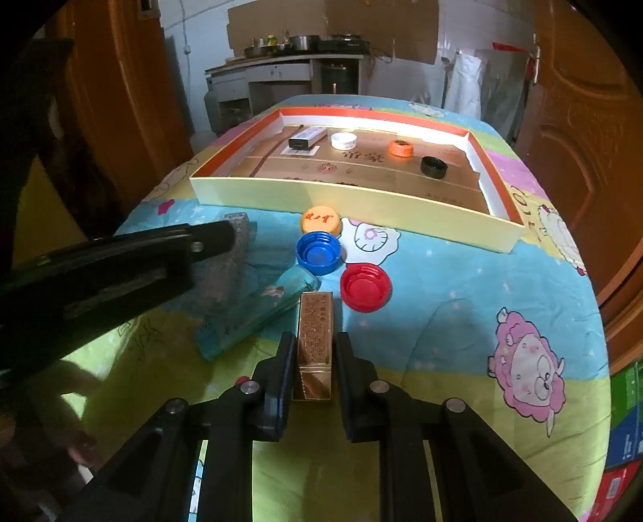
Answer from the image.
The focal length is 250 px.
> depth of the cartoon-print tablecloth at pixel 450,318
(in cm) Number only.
13.7
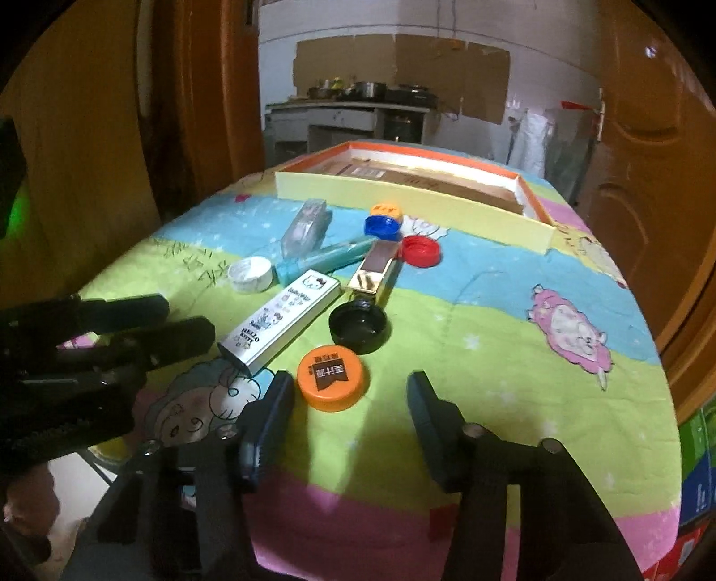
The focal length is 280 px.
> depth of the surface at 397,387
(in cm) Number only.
12.5
